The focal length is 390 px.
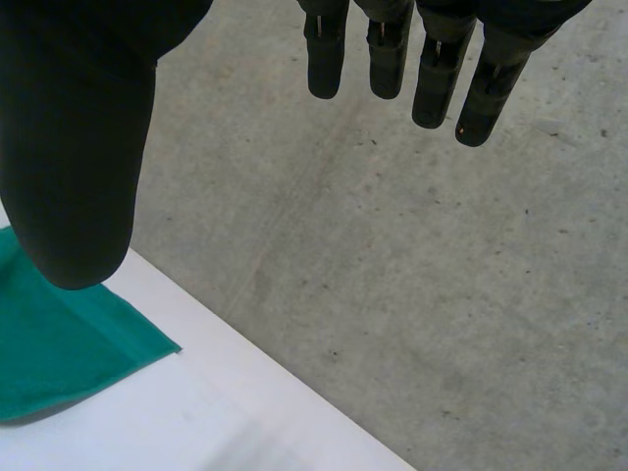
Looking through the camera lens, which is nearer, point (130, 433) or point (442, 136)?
point (130, 433)

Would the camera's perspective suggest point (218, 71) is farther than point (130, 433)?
Yes

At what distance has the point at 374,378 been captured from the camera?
65.7 cm

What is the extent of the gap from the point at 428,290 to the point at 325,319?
18.4 centimetres

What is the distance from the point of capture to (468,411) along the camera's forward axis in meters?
0.611

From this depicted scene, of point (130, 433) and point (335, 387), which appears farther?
point (335, 387)

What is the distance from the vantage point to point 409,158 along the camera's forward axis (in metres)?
0.643

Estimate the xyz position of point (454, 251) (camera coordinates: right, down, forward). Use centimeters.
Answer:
(23.2, 3.1, 62.0)

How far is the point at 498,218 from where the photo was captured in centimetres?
60.1

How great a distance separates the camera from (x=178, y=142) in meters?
0.781

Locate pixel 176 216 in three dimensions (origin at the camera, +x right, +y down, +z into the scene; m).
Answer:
(-0.271, -0.032, 0.779)

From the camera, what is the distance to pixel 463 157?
617 millimetres

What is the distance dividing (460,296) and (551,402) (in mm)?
201

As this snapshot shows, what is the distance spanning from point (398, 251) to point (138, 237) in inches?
20.90

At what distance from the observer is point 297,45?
0.705 meters

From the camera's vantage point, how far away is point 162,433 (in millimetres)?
417

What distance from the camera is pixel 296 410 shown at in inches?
23.66

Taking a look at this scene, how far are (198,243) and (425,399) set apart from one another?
1.634 ft

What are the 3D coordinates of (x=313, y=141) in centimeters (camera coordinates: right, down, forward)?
(0.5, -16.2, 69.4)

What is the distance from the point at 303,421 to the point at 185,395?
19.2 cm

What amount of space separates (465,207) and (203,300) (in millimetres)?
508
